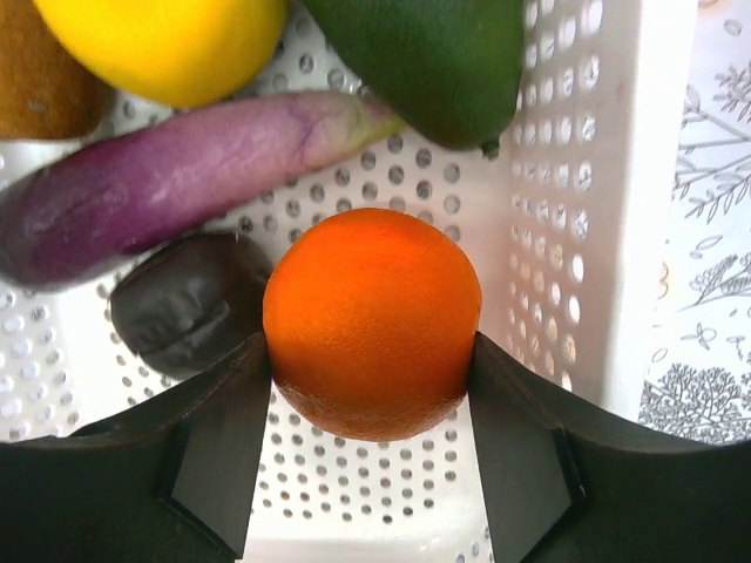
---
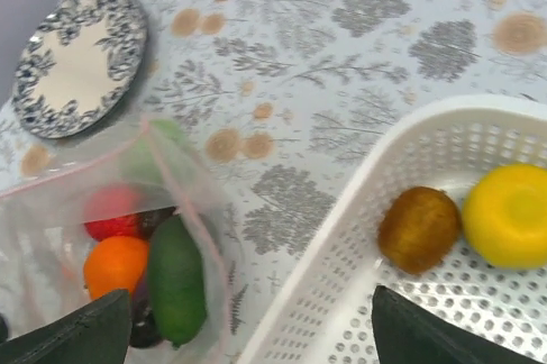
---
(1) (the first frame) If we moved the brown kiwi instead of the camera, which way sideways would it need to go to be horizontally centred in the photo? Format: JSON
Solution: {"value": "right"}
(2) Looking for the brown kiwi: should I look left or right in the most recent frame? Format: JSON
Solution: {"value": "right"}
